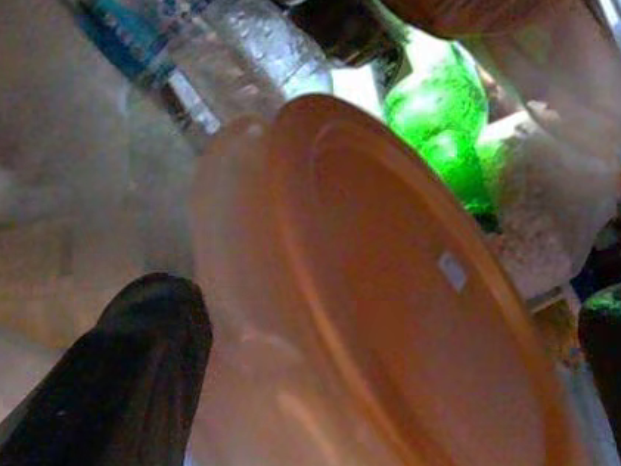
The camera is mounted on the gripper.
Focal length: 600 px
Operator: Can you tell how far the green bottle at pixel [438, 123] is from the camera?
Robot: Roughly 37.5 cm.
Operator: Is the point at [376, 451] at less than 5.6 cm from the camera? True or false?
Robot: False.
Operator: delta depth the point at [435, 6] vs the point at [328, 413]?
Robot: Roughly 19.1 cm.
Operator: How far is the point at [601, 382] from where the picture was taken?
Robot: Roughly 9.3 cm.
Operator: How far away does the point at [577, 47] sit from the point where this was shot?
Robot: Roughly 30.7 cm.
